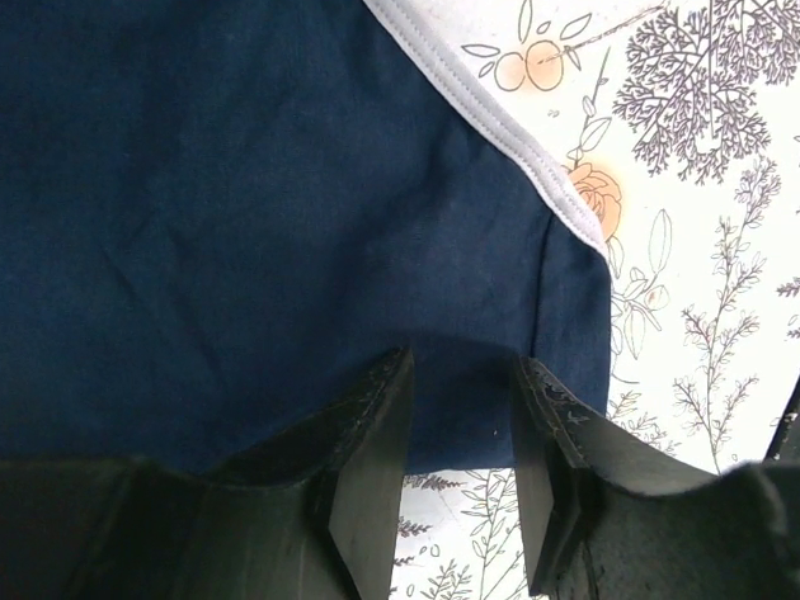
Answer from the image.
<question>For someone standing behind the camera and looking the same way, is the navy fabric near (229, 213) to their left or right?</question>
<answer>left</answer>
<question>Suppose a camera move to centre the floral cloth near (718, 104) is too large. Which side of centre will the floral cloth near (718, 104) end up on, left or right?</question>
<answer>left</answer>
